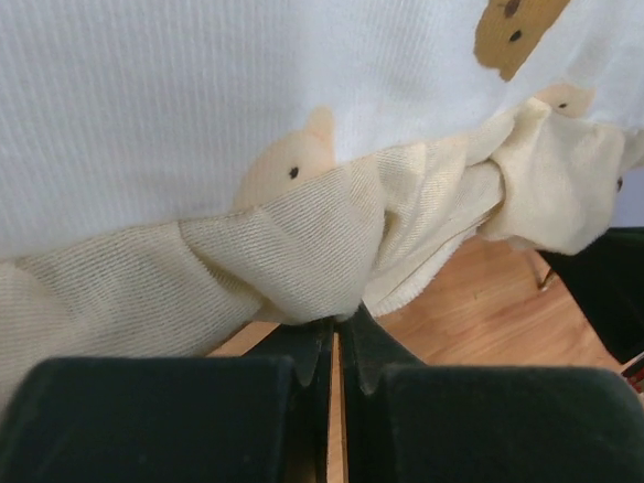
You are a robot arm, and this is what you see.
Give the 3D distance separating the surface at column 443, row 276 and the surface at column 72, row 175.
Roughly 28.3cm
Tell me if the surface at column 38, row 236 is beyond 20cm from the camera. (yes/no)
No
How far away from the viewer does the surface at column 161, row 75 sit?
Roughly 6.7cm
